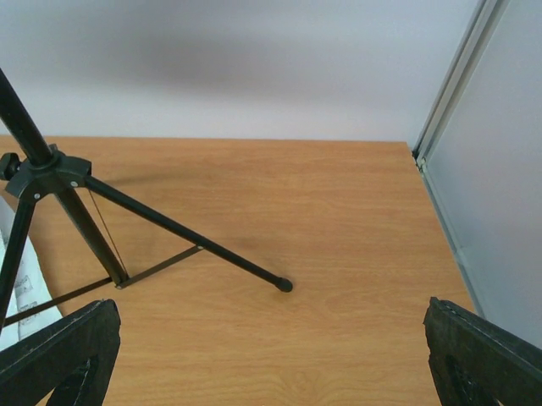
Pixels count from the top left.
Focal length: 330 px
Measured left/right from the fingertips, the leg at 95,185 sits 17 cm to the left.
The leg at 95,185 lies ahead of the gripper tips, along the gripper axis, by 21 cm.
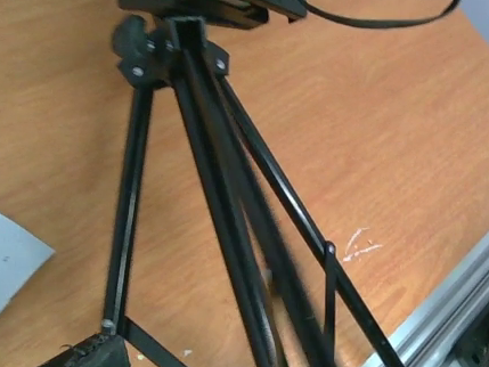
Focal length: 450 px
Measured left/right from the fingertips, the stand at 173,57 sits 7 cm to the left.
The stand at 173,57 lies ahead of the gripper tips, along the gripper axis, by 18 cm.
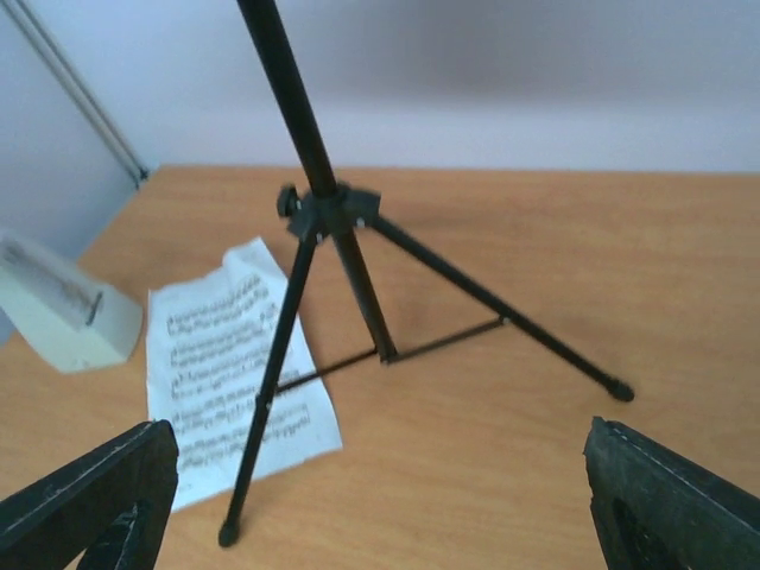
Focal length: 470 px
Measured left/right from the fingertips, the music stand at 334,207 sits 3 cm to the left.
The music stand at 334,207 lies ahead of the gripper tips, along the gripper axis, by 24 cm.
